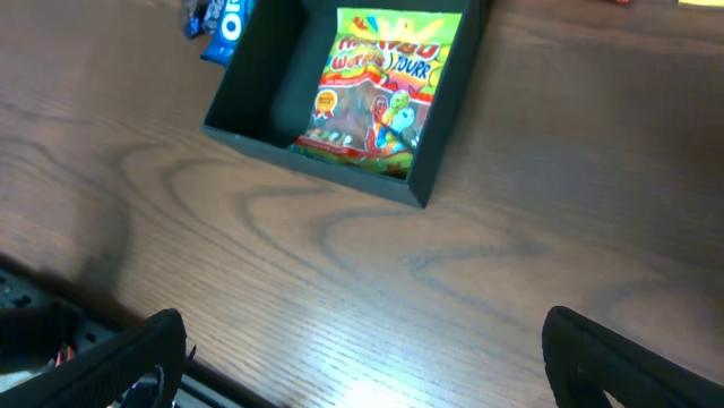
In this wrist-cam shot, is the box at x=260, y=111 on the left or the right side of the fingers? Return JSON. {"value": "left"}
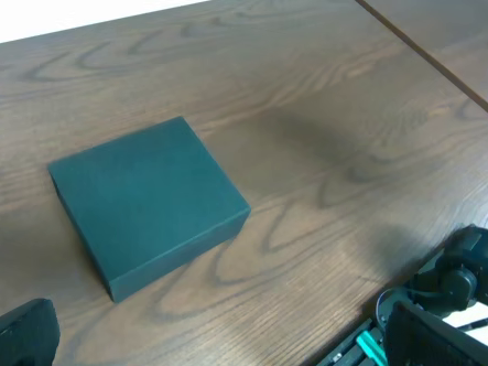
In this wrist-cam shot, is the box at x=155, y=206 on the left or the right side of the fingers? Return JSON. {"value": "left"}
